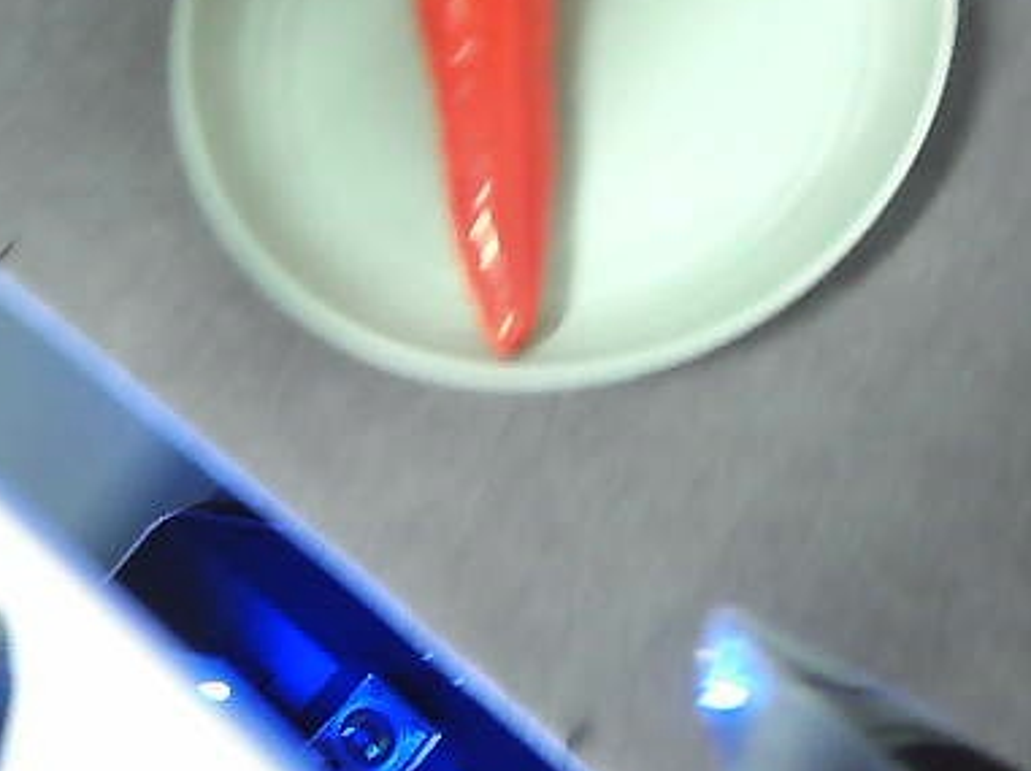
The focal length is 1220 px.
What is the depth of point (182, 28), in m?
0.348
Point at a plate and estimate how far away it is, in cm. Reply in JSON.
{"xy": [753, 120], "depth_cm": 32.0}
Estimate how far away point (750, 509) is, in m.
0.307
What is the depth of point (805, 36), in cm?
32.0
